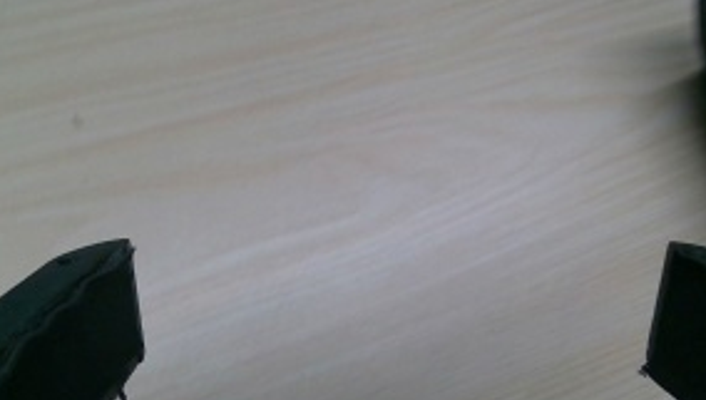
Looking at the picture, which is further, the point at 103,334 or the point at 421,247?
the point at 421,247

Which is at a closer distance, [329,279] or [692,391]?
[692,391]

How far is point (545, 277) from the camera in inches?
6.99

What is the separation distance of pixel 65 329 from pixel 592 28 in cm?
24.1

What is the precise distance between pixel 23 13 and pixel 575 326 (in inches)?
10.08

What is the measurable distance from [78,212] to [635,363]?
18.7 centimetres

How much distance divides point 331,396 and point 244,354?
0.030 m

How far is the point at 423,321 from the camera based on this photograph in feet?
0.553

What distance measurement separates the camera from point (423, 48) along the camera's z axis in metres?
0.232

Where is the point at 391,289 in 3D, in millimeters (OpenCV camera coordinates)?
(13, 29, 175)

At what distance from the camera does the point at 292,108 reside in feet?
0.696

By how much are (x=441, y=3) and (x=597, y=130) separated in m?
0.090

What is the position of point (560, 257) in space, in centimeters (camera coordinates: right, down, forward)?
(7.0, 1.9, 18.1)

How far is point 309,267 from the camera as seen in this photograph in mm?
179

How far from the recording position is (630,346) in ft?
0.532

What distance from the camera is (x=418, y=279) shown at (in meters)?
0.177

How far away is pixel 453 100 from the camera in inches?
8.53

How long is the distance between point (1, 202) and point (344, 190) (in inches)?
4.73

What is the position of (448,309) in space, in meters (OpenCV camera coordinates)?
(0.031, 0.035, 0.171)

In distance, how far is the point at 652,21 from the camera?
9.61 inches

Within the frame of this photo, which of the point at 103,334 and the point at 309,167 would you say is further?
the point at 309,167
